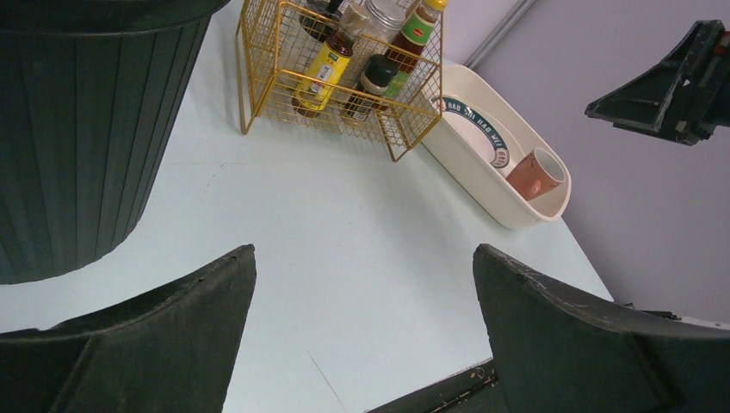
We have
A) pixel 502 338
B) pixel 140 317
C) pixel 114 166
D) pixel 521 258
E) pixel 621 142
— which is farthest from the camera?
pixel 621 142

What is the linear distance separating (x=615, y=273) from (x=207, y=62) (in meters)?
0.89

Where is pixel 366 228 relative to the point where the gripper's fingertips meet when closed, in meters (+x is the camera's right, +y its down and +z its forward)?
(0.000, 0.010, 0.358)

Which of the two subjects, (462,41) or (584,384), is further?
(462,41)

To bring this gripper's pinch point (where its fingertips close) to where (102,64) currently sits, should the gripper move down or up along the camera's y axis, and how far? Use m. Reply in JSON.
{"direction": "up", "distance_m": 0.079}

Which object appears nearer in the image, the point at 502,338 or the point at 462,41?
the point at 502,338

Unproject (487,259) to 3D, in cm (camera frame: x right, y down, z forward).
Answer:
(4.3, 1.9, 13.2)

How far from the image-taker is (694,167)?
2.280 feet

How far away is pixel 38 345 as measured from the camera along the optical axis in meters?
0.05

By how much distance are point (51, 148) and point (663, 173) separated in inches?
36.58

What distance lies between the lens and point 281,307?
386mm

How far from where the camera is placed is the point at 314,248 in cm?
44.7

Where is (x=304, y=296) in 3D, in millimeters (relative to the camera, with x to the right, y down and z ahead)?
(-69, 98, 406)

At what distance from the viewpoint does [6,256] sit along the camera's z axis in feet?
0.80

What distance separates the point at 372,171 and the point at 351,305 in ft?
0.75

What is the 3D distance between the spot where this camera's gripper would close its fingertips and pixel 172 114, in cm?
18.0

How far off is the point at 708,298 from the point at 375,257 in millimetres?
666

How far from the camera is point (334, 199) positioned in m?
0.51

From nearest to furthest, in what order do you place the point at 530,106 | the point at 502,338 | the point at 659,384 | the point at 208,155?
the point at 659,384
the point at 502,338
the point at 208,155
the point at 530,106

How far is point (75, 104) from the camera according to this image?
0.16 metres

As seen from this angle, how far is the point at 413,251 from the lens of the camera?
0.53 m

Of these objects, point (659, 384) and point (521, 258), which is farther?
point (521, 258)

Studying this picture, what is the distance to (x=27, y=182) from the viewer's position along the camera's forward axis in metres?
0.19

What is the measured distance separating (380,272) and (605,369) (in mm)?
418

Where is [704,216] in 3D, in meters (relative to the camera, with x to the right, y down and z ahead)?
(0.630, 0.018, 0.686)

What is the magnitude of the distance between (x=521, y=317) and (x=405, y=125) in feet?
1.89

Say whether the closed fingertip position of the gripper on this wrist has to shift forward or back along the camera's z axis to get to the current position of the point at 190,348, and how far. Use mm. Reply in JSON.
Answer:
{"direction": "back", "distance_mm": 55}
